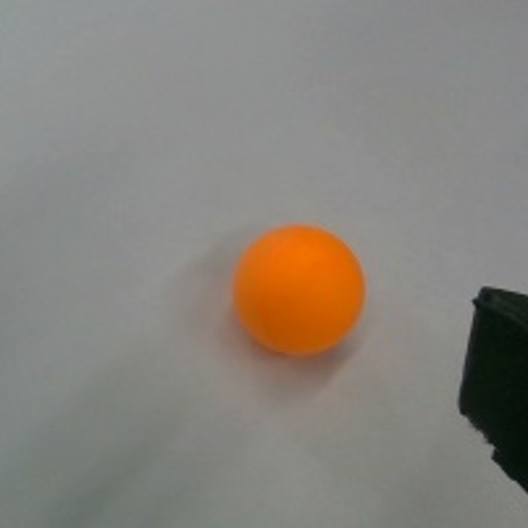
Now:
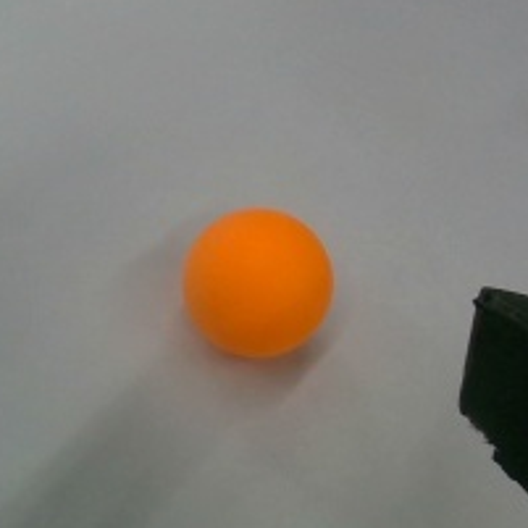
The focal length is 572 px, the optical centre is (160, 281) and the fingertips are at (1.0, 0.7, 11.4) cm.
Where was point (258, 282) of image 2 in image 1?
[301, 288]
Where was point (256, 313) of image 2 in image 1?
[298, 315]
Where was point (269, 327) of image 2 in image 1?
[310, 327]
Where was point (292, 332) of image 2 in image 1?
[328, 333]
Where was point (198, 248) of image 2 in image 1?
[246, 259]
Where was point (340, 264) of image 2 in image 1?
[371, 274]
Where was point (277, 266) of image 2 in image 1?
[315, 275]
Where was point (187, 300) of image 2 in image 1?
[236, 304]
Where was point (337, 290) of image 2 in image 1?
[368, 297]
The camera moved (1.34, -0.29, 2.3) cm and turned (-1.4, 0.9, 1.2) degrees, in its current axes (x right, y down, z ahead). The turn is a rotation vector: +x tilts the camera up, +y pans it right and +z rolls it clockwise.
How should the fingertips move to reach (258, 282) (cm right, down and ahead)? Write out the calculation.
Same point in image 1: (301, 288)
Lens distortion: small
Corrected for the turn = (301, 288) rotated by (1.4, -0.9, -1.2) degrees = (291, 271)
Disparity in x = 291 − 258 = 33 px
Pixels from centre = 291 − 160 = 131 px
Depth = (focal length × move right − pixels from centre × move ahead) / disparity = (572 × 1.34 − 131 × 2.3) / 33 = (766.48 − 301.3) / 33 = 465.18 / 33 = 14.1 cm
Right of the camera = (x − centre x) × depth / focal length = (258 − 160) × 14.1 / 572 = 2.4 cm
Down from the camera = (y − centre y) × depth / focal length = (282 − 281) × 14.1 / 572 = 0.0 cm
Offset = (right, down, depth) − fingertips = (2.4, 0.0, 14.1) − (1.0, 0.7, 11.4) = (1.4, -0.7, 2.7) cm
Between the fingers? no
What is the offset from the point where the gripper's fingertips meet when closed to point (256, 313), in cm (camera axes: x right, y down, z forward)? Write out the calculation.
Same point in image 1: (298, 315)
Lens distortion: small
Corrected for the turn = (298, 315) rotated by (1.4, -0.9, -1.2) degrees = (289, 298)
Disparity in x = 289 − 256 = 33 px
Pixels from centre = 289 − 160 = 129 px
Depth = (focal length × move right − pixels from centre × move ahead) / disparity = (572 × 1.34 − 129 × 2.3) / 33 = (766.48 − 296.7) / 33 = 469.78 / 33 = 14.2 cm
Right of the camera = (x − centre x) × depth / focal length = (256 − 160) × 14.2 / 572 = 2.4 cm
Down from the camera = (y − centre y) × depth / focal length = (313 − 281) × 14.2 / 572 = 0.8 cm
Offset = (right, down, depth) − fingertips = (2.4, 0.8, 14.2) − (1.0, 0.7, 11.4) = (1.4, 0.1, 2.8) cm
Between the fingers? no
